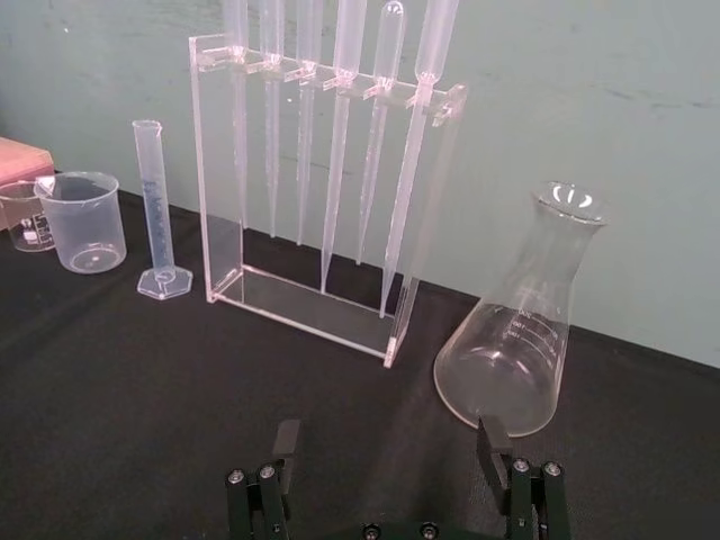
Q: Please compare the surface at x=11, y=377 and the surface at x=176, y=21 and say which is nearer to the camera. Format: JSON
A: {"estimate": "surface at x=11, y=377"}
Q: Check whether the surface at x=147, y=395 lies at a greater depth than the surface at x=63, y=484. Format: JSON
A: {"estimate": true}
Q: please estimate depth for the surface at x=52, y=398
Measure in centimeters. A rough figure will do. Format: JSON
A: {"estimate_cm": 26}
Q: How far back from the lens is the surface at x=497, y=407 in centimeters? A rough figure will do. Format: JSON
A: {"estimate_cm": 28}
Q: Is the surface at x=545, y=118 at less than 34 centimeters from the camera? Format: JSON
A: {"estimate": false}
